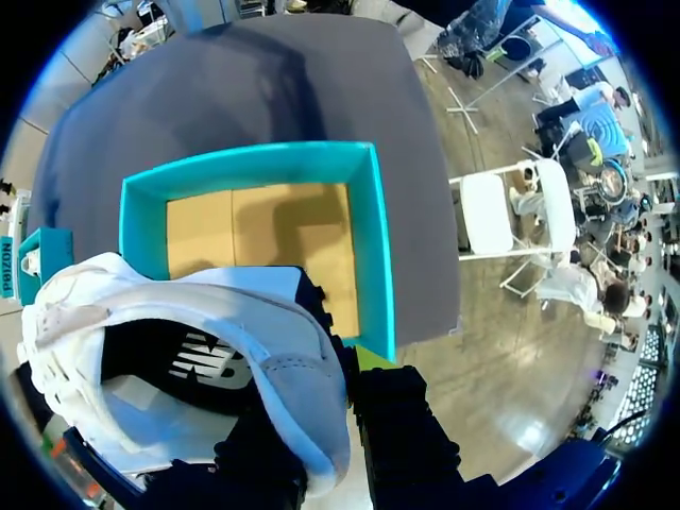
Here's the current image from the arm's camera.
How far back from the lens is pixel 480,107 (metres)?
~1.43 m
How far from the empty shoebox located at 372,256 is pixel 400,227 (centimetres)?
~15 cm
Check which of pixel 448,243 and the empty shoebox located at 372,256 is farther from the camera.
pixel 448,243
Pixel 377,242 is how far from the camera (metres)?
~0.29 m
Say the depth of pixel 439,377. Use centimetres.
~136 cm
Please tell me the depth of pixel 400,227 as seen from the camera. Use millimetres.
~422 mm
